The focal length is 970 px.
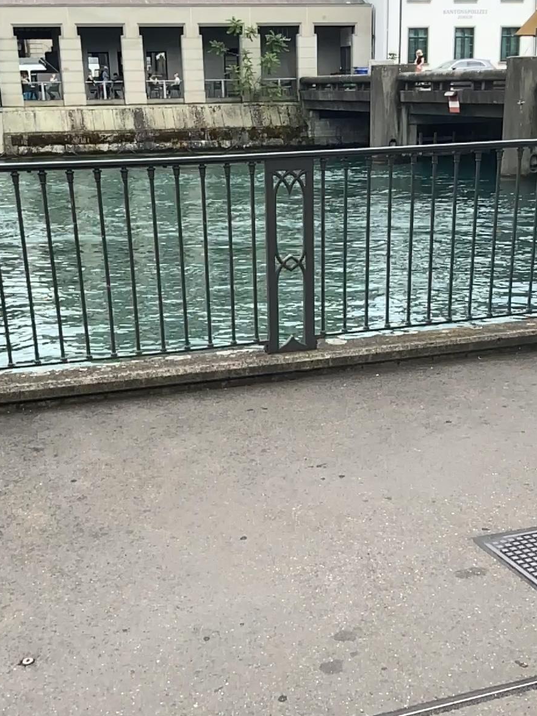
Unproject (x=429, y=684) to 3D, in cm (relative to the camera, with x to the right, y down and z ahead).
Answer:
(40, 81, 237)

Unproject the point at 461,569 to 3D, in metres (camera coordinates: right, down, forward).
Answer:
(0.59, 0.65, 2.95)

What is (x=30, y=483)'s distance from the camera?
3.73 m

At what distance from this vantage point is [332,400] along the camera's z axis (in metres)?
4.54

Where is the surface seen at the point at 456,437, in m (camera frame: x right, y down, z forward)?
(0.78, 0.33, 4.03)

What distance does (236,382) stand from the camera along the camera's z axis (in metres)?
4.84

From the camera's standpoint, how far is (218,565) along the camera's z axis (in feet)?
10.0

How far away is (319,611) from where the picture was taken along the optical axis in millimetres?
2752

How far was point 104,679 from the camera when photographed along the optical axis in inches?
96.8

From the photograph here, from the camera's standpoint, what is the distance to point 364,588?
2872 mm

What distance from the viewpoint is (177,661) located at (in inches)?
99.6

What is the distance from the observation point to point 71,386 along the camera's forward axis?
4804 mm
